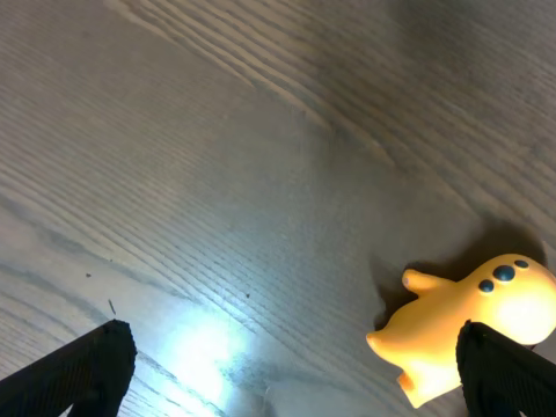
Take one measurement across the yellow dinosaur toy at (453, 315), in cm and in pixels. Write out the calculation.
Real size ≈ 13.0 cm
Opposite edges: (381, 356), (543, 267)
Size in the image = √((543 − 381)² + (356 − 267)²) = 185 px
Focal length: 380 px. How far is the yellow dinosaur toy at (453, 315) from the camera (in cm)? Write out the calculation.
Depth = focal length × real size / size in the image = 380 × 13.0 / 185 = 26.7 cm
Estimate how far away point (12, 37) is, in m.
0.320
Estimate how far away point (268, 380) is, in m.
0.320
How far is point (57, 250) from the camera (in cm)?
32.1
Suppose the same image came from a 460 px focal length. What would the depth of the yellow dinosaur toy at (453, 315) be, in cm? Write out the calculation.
Depth = focal length × real size / size in the image = 460 × 13.0 / 185 = 32.3 cm
